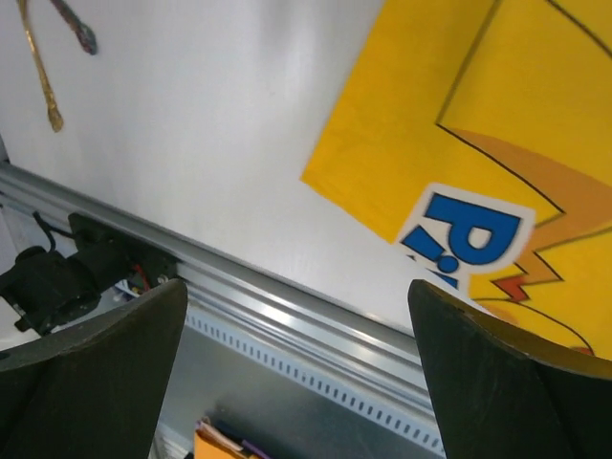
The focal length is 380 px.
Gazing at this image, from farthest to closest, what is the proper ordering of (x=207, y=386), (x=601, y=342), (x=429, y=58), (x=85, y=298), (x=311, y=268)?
(x=207, y=386) → (x=85, y=298) → (x=311, y=268) → (x=601, y=342) → (x=429, y=58)

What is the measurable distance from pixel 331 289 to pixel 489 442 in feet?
0.963

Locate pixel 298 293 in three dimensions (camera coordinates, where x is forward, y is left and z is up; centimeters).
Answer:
(40.9, 0.8, -6.6)

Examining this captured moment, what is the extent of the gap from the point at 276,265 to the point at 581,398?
350 mm

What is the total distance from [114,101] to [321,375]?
1.272ft

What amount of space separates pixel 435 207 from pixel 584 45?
0.425 feet

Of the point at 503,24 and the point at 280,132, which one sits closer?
the point at 503,24

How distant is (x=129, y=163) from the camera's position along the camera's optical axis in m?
0.436

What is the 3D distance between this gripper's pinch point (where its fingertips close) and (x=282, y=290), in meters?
0.274

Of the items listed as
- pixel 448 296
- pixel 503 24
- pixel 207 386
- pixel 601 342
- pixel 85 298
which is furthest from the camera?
pixel 207 386

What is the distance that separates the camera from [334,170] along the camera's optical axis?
12.37 inches

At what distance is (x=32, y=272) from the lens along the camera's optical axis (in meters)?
0.413

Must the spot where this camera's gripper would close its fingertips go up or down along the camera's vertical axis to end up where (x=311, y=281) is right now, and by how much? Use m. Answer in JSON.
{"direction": "down", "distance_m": 0.030}

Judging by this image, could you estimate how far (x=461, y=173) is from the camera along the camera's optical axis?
0.267 meters

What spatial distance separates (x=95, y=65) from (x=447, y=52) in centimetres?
35.3

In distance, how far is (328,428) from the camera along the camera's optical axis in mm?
492

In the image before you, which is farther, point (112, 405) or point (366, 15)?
point (366, 15)

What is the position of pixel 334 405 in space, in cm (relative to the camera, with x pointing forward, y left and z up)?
(46.3, -3.5, -21.5)

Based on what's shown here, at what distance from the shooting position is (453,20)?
8.93 inches

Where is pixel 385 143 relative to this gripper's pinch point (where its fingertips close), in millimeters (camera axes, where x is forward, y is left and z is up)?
(134, -64, 87)

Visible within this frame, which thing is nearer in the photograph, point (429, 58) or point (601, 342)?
point (429, 58)

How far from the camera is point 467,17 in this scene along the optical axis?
223mm

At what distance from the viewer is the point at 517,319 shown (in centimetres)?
29.8

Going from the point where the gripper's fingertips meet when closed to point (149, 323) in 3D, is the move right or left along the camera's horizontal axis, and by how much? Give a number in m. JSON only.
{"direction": "left", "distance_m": 0.043}

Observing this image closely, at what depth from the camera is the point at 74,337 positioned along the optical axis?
0.284 feet

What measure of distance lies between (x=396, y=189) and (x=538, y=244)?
108mm

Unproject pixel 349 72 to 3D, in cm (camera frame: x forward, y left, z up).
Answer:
(27.1, -3.2, 11.7)
